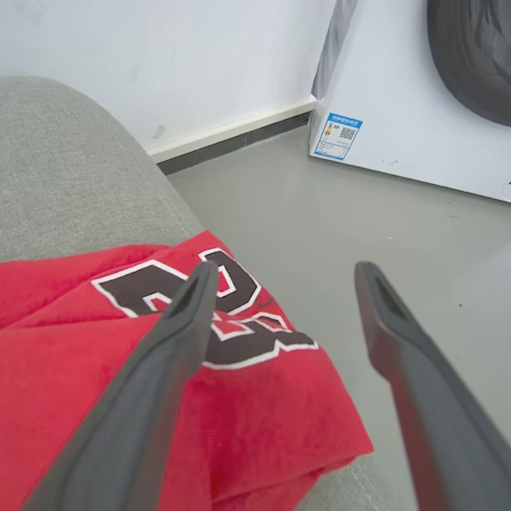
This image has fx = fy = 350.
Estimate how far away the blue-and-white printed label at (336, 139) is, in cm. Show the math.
Real size ~ 10.1 cm
Edges: (330, 158), (345, 117)
Apparent size = sqrt((345 - 330)**2 + (158 - 117)**2) = 44 px
Distance = focal length * real size / apparent size = 350 * 10.1 / 44 = 80.3 cm
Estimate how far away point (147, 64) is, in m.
0.493
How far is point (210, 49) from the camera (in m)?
0.535
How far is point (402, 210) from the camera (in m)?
0.824
